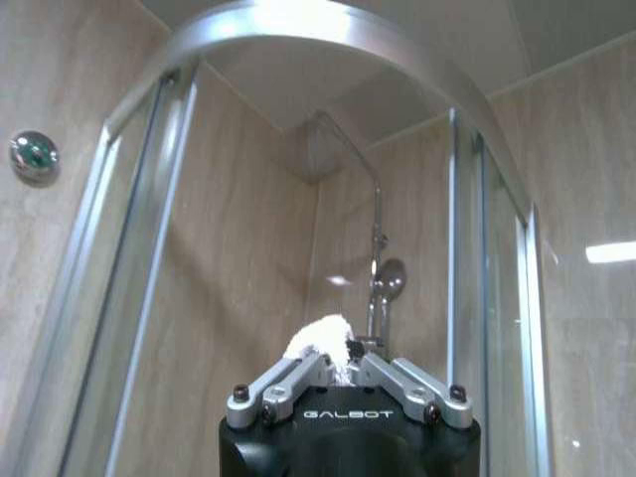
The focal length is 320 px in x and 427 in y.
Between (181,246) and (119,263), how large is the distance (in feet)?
1.497

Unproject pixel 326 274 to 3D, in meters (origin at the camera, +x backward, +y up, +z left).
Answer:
(-1.354, -0.092, -0.023)

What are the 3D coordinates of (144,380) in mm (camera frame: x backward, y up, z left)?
(-931, -292, 510)

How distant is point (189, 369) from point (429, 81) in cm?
92.2

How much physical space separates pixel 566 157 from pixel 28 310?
1.408m

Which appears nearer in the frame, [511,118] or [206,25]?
[206,25]

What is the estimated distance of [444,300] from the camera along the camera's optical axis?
3.334 ft

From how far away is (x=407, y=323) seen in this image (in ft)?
3.526

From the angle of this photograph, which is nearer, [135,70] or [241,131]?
[135,70]

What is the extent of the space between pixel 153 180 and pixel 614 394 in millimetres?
1020

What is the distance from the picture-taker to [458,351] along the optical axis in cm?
54.3

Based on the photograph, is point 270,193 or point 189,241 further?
point 270,193

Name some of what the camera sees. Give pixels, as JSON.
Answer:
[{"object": "white towel", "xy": [320, 338]}]

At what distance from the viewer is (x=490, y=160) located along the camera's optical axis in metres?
0.664

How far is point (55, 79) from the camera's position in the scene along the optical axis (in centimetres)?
83.6

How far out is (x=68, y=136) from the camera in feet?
2.783

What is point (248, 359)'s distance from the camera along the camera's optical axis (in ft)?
3.870

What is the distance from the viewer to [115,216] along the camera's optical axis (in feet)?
2.892
